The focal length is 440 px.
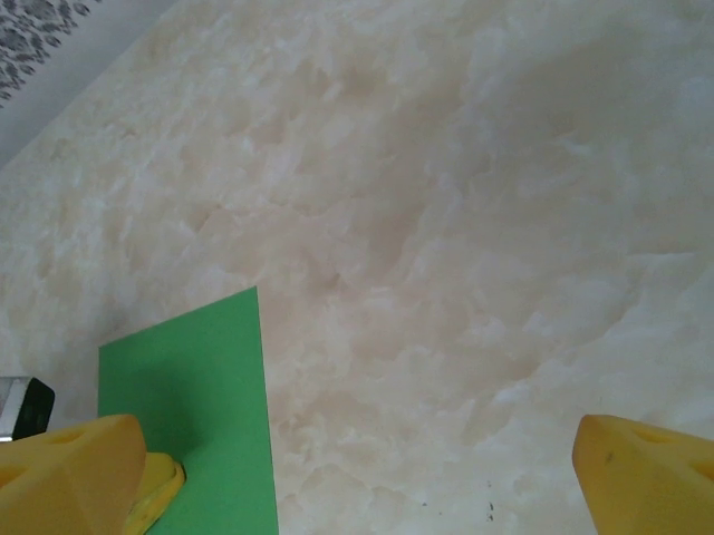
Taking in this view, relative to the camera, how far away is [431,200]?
0.239 meters

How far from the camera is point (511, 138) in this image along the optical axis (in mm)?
221

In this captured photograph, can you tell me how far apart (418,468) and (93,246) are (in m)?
0.383

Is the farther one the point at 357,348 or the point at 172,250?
the point at 172,250

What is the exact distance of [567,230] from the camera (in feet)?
0.653

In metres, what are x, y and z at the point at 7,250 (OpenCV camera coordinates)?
(-0.443, -0.028, 0.549)

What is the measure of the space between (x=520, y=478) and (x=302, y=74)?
0.286 metres

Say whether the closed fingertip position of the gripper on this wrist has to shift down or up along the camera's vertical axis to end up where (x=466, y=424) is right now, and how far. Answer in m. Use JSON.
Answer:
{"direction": "down", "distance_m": 0.036}

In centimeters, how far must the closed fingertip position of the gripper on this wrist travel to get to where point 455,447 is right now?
13.1

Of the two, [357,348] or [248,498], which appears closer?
[357,348]

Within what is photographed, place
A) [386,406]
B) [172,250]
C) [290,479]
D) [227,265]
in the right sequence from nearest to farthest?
[386,406] < [290,479] < [227,265] < [172,250]

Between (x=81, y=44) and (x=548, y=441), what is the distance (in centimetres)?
59.4

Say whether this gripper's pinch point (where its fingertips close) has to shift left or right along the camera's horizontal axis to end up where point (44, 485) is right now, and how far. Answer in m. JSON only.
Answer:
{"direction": "left", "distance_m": 0.048}

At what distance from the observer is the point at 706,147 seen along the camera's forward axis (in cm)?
17.6

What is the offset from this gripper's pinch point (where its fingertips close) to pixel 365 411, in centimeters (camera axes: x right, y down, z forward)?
(0.4, 4.0, 14.2)

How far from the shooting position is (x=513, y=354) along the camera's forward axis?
0.659 feet

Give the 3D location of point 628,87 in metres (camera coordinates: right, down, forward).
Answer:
(0.123, -0.084, 0.196)

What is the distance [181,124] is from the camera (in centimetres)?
38.7

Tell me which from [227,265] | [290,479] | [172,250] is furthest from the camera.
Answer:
[172,250]

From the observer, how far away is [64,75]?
51.9 cm

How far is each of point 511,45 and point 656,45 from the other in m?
0.067

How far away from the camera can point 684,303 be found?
0.170 m

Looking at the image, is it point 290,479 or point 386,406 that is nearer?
point 386,406

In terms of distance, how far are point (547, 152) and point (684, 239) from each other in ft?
0.229

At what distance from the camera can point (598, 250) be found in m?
0.190

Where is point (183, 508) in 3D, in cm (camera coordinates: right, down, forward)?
(-11.8, 16.1, 29.5)

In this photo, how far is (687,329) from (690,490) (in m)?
0.132
